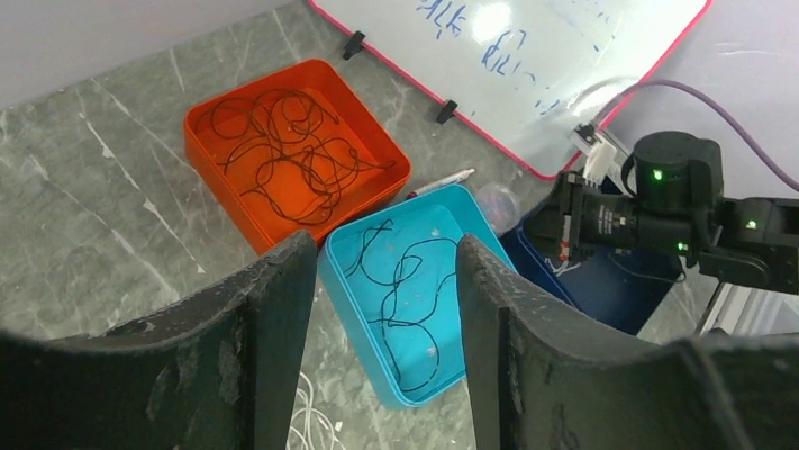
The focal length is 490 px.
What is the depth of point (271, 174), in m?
0.54
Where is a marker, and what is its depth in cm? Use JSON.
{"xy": [456, 177], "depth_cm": 62.1}
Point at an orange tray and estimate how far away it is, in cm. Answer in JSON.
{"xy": [301, 163], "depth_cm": 56.1}
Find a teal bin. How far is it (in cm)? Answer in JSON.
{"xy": [387, 255], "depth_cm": 54.8}
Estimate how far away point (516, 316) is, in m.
0.08
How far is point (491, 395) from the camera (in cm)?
8.8
